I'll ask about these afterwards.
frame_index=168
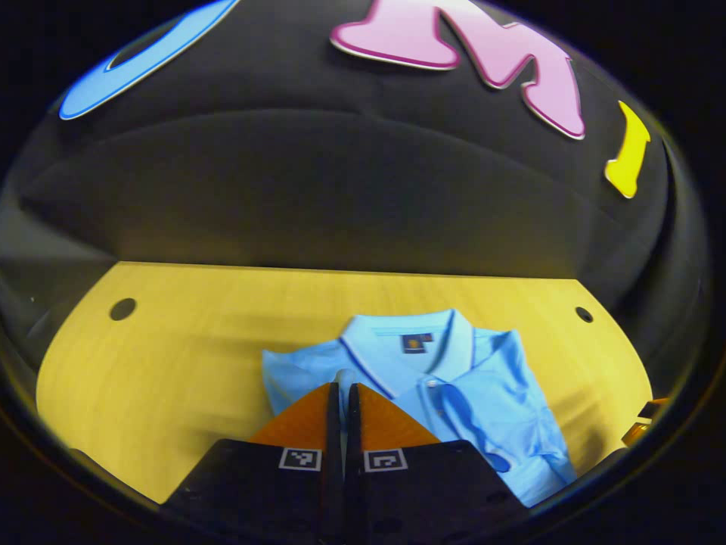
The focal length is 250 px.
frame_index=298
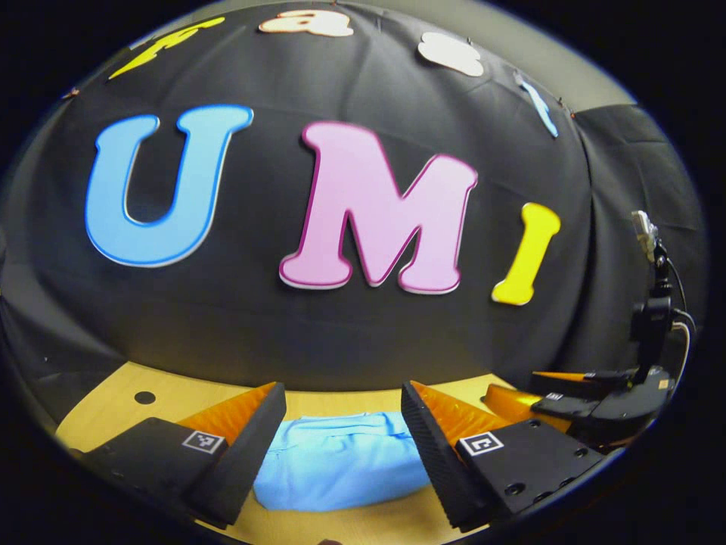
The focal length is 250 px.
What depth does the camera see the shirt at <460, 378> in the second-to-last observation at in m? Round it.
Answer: 0.22
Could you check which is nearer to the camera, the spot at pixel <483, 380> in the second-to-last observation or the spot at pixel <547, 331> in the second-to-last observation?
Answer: spot at pixel <483, 380> in the second-to-last observation
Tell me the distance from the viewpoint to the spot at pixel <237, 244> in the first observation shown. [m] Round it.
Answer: 0.28
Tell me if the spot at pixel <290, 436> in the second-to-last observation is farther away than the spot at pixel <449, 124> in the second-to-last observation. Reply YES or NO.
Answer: NO
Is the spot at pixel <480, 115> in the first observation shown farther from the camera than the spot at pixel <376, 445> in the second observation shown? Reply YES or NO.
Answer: NO
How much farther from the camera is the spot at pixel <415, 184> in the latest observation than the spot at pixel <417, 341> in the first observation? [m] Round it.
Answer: 0.11
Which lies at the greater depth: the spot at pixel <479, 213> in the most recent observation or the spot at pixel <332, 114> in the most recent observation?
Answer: spot at pixel <479, 213> in the most recent observation
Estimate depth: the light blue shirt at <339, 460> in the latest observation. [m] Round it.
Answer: 0.30
